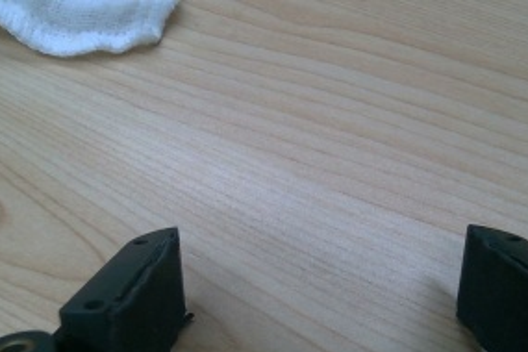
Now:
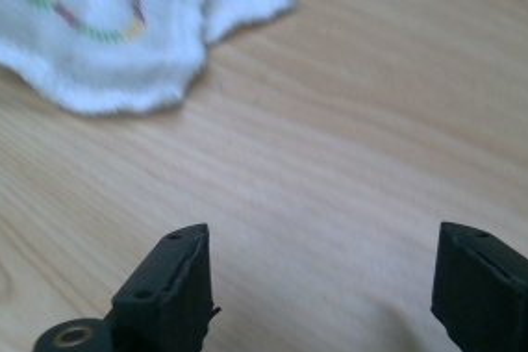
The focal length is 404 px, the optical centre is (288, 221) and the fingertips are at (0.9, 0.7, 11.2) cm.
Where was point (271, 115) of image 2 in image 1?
[248, 46]
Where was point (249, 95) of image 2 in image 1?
[225, 31]
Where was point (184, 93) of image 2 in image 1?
[161, 32]
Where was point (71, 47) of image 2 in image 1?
out of view
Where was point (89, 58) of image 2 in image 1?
[65, 1]
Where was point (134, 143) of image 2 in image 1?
[115, 80]
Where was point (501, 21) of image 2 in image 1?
out of view
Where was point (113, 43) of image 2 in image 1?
out of view
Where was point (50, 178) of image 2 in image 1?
[35, 116]
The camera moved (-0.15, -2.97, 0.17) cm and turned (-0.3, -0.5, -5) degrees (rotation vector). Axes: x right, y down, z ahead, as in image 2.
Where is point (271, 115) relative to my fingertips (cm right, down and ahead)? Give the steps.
In image 1: (248, 46)
Lens distortion: small
Corrected for the turn = (248, 46) rotated by (0.3, 0.5, 5) degrees = (267, 41)
Disparity in y = 41 - 115 = -74 px
Pixels from centre = 41 - 221 = -180 px
Depth = (focal length * move down - pixels from centre * move ahead) / disparity = (404 * (-2.97) - (-180) * 0.17) / (-74) = (-1199.88 - (-30.6)) / (-74) = -1169.28 / (-74) = 15.8 cm
Right of the camera = (x - centre x) * depth / focal length = (271 - 288) * 15.8 / 404 = -0.7 cm
Down from the camera = (y - centre y) * depth / focal length = (115 - 221) * 15.8 / 404 = -4.1 cm
From the fingertips = (right, down, depth) - fingertips = (-0.7, -4.1, 15.8) - (0.9, 0.7, 11.2) = (-1.6, -4.8, 4.6) cm
Is that point where the fingertips would close? no
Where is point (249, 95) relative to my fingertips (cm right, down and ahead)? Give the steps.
In image 1: (225, 31)
Lens distortion: small
Corrected for the turn = (225, 31) rotated by (0.3, 0.5, 5) degrees = (245, 24)
Disparity in y = 24 - 95 = -71 px
Pixels from centre = 24 - 221 = -197 px
Depth = (focal length * move down - pixels from centre * move ahead) / disparity = (404 * (-2.97) - (-197) * 0.17) / (-71) = (-1199.88 - (-33.49)) / (-71) = -1166.39 / (-71) = 16.4 cm
Right of the camera = (x - centre x) * depth / focal length = (249 - 288) * 16.4 / 404 = -1.6 cm
Down from the camera = (y - centre y) * depth / focal length = (95 - 221) * 16.4 / 404 = -5.1 cm
From the fingertips = (right, down, depth) - fingertips = (-1.6, -5.1, 16.4) - (0.9, 0.7, 11.2) = (-2.5, -5.8, 5.2) cm
Is that point where the fingertips would close? no
